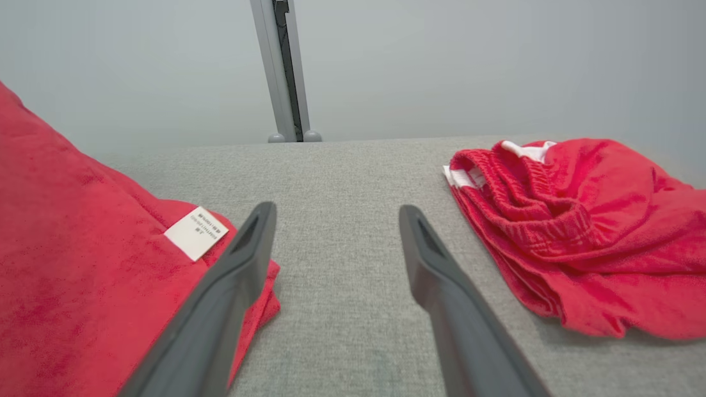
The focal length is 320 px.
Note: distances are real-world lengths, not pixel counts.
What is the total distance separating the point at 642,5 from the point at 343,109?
1.753 feet

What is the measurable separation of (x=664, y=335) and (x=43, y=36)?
928 mm

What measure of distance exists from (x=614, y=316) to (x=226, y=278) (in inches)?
6.67

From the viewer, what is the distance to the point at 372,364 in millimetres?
149

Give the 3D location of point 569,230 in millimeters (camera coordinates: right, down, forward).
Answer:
(108, 16, 159)

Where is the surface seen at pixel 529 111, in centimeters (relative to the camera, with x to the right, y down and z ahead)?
(34.5, -17.1, 62.2)

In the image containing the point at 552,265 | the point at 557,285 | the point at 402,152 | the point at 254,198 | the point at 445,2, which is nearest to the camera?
the point at 557,285

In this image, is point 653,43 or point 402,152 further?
point 653,43

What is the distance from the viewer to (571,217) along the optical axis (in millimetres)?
157

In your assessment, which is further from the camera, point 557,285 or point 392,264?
point 392,264

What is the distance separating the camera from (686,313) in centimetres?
14.8

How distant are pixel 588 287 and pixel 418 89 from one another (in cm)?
50.9

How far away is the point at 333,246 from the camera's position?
0.211 m

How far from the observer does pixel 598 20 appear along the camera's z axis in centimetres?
52.3

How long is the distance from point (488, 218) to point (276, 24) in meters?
0.533

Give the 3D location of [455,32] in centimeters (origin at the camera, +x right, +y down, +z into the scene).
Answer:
(17.8, -28.9, 54.6)

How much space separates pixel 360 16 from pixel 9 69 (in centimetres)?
73.4

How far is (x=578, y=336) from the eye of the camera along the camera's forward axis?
0.158m

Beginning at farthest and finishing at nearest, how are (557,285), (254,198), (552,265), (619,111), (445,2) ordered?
(619,111)
(445,2)
(254,198)
(552,265)
(557,285)

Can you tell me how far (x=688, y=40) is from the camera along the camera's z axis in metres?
0.527

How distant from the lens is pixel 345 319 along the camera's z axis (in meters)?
0.167

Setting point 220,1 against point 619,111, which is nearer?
point 220,1

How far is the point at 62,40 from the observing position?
557 millimetres
